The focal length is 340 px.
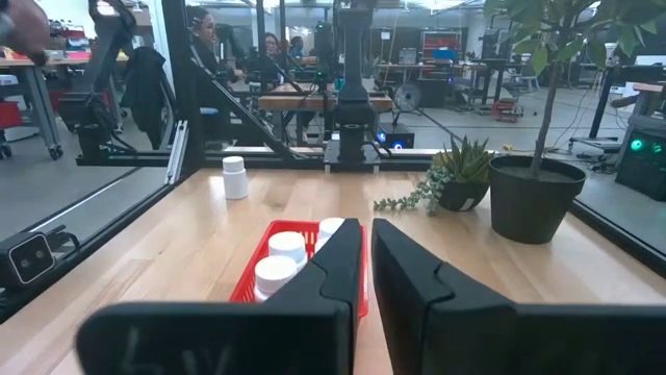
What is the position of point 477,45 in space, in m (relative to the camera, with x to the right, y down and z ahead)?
(1.787, -1.745, 4.092)

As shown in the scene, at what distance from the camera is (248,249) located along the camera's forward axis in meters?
0.451

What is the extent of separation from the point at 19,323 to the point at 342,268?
1.371 feet

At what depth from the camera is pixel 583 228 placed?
0.508 m

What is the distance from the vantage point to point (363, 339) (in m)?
0.313

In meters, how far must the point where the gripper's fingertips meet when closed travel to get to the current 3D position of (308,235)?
0.299

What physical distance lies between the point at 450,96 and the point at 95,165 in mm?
4201

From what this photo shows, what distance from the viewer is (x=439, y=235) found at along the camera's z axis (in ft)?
1.592

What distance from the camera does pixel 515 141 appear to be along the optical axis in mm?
3281

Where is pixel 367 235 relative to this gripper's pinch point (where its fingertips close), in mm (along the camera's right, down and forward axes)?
(42, 51, 377)

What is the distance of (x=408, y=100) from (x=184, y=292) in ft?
13.458

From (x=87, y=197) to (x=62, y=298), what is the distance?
7.530 ft

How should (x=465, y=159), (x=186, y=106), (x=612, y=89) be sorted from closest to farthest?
(x=465, y=159) < (x=186, y=106) < (x=612, y=89)

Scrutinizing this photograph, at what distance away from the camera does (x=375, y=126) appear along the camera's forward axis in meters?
0.729

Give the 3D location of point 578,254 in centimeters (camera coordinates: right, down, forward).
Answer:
(32.8, 8.9, 44.2)

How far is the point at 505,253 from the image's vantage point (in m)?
0.442

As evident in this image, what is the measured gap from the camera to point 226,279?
39.2cm

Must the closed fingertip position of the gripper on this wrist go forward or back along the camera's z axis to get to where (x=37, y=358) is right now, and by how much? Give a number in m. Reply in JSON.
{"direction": "forward", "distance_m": 0.180}

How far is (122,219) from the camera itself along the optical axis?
0.525 m

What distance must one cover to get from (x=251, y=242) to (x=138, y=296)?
0.490 feet

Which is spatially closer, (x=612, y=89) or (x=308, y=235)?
(x=308, y=235)

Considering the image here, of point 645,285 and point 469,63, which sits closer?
point 645,285

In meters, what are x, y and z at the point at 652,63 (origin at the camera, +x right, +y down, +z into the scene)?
(2.871, -1.112, 2.978)

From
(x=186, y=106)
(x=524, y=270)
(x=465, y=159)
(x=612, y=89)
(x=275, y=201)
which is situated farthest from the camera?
(x=612, y=89)

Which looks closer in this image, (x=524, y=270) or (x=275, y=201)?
(x=524, y=270)

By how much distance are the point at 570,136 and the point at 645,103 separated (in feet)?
2.612

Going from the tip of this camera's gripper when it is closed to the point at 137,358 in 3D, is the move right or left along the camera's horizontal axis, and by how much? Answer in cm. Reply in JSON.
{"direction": "left", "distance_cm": 3.1}
